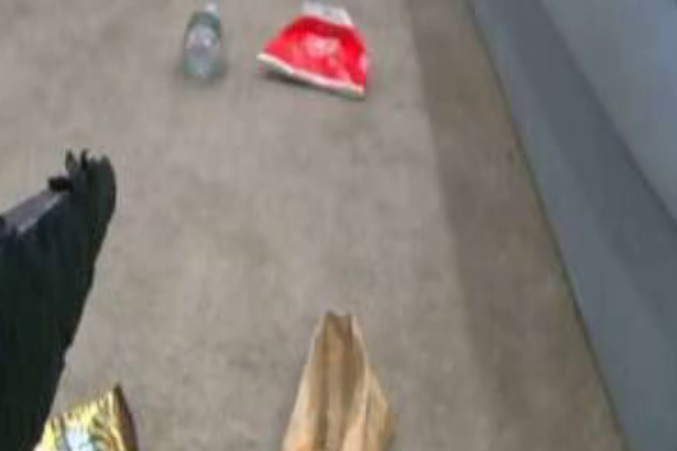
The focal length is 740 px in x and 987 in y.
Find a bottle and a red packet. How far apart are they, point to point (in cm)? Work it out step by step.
Bottle: pixel (207, 28), depth: about 109.2 cm
Red packet: pixel (318, 50), depth: about 111.9 cm
Difference across the image: about 16.3 cm
Depth difference = 111.9 - 109.2 = 2.7 cm
Distance = sqrt(difference across the image^2 + depth difference^2) = sqrt(16.3^2 + 2.7^2) = 16.5 cm
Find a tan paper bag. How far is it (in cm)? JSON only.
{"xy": [348, 427], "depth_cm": 58.3}
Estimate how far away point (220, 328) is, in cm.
71.5
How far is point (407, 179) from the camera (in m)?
0.951
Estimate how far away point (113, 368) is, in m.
0.667
